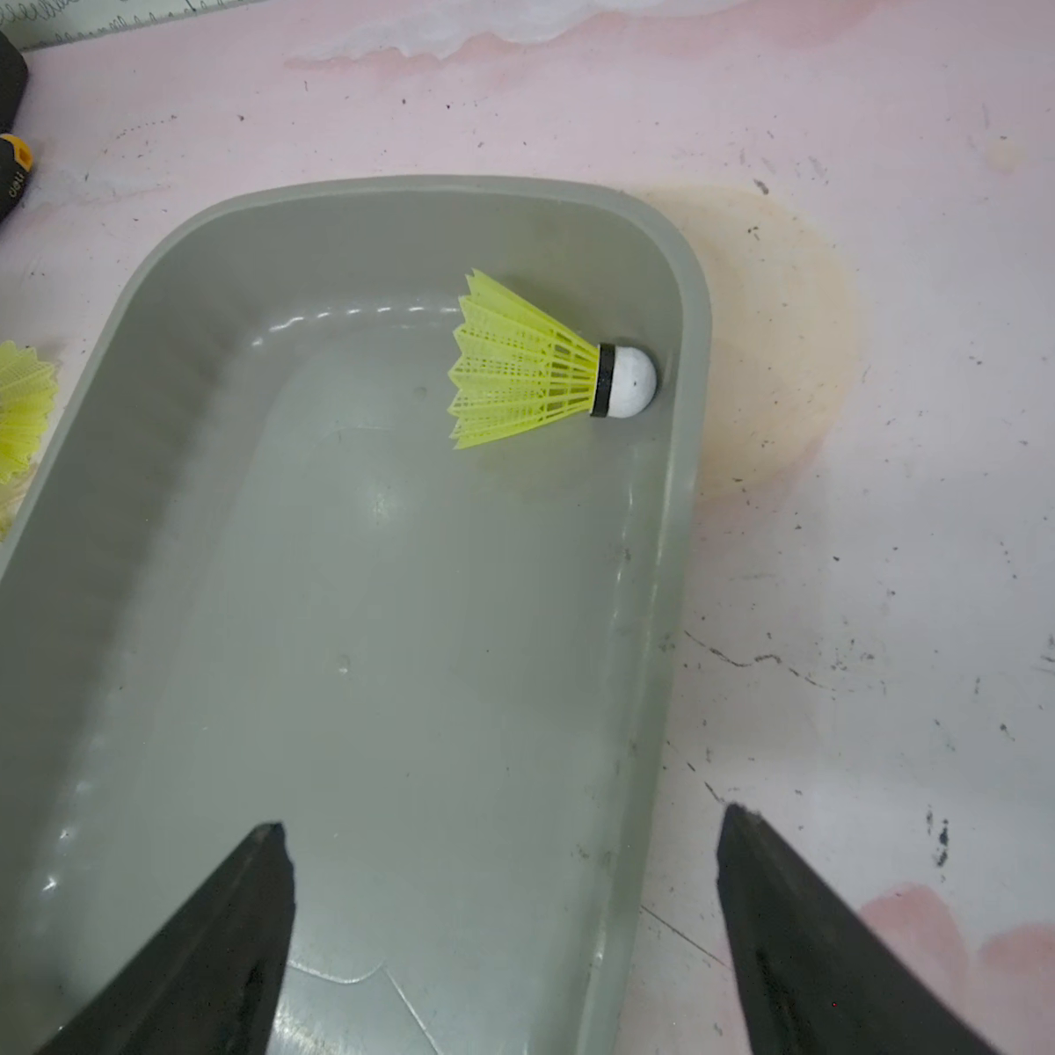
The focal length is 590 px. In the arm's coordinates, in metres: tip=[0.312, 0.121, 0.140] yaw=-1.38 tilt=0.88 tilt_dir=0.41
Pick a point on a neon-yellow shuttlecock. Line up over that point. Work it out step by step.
Neon-yellow shuttlecock: pixel (1, 393)
Where the gripper would land: (592, 813)
Error right in the image ≈ -0.328 m
Error up in the image ≈ 0.199 m
Image right, in the arm's axes = (cos(yaw), sin(yaw)) = (cos(-1.38), sin(-1.38)) = (0.190, -0.982)
Image up, in the arm's axes = (-sin(yaw), cos(yaw)) = (0.982, 0.190)
Move = error right * image right + error up * image up = -0.328 * (0.190, -0.982) + 0.199 * (0.982, 0.190) = (0.133, 0.360) m
Target = tip + move = (0.312, 0.121) + (0.133, 0.360) = (0.445, 0.481) m
Distance to move = sqrt(0.133^2 + 0.360^2) = 0.384 m
Already lined up (within 0.02 m)? 0.384 >= 0.02, so no
